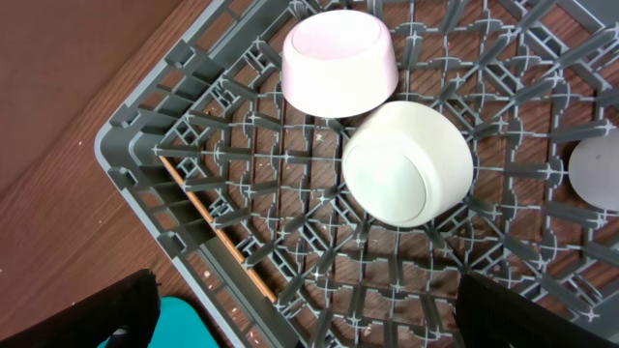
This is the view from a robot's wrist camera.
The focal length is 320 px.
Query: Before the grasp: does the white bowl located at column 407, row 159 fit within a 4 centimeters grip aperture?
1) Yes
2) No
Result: 2)
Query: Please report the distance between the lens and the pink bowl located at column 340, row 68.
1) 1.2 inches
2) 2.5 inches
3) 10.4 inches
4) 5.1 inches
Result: 3)
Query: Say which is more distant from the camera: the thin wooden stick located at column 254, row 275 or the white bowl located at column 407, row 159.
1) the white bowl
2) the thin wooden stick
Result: 2)
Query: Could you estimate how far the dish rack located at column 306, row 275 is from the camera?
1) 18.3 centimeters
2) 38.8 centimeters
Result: 2)
